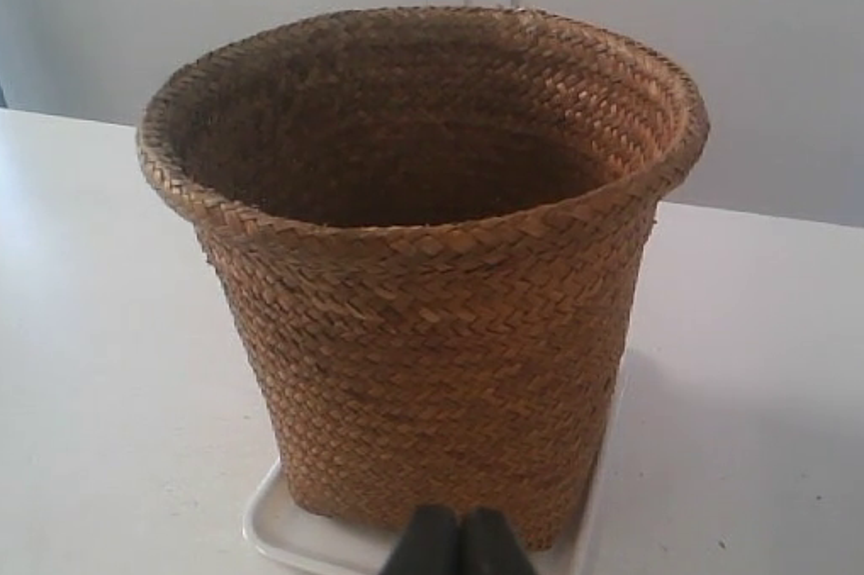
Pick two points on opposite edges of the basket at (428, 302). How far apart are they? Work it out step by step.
Physical span ≈ 23.2 cm
Edge pixels: (141, 165), (627, 327)
Span in the image = √((627 - 141)² + (327 - 165)²) = 512 px
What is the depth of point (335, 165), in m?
0.518
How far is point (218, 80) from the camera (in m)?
0.440
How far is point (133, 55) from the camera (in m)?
1.190
